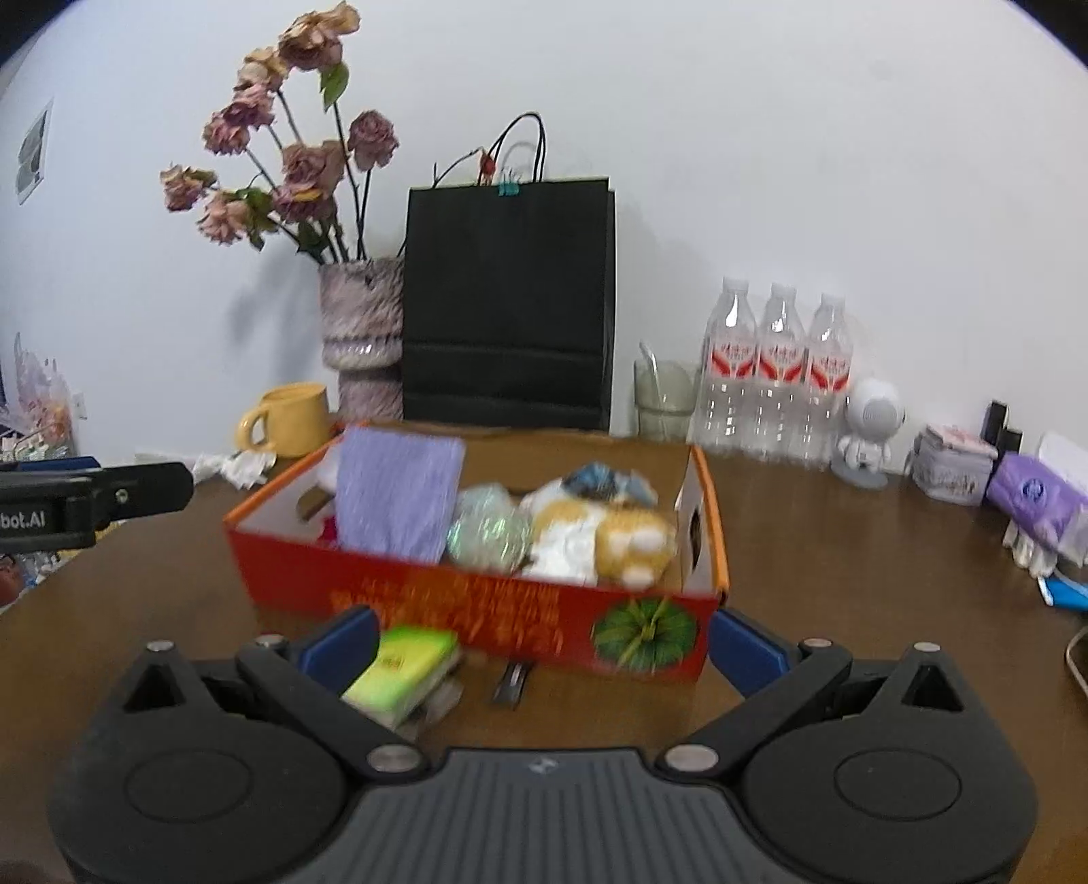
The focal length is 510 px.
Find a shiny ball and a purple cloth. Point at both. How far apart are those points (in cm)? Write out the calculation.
Shiny ball: pixel (490, 534), depth ≈ 36.0 cm
Purple cloth: pixel (398, 497), depth ≈ 36.7 cm
Difference across the image ≈ 7.5 cm
Depth difference = 36.7 - 36.0 = 0.7 cm
Total distance = √(difference across the image² + depth difference²) = √(7.5² + 0.7²) = 7.5 cm
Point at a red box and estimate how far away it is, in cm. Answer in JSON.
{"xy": [477, 606], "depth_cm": 28.5}
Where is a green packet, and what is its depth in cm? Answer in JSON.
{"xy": [405, 670], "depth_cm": 25.6}
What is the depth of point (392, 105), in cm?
57.0
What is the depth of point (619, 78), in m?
0.49
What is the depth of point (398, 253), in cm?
67.5
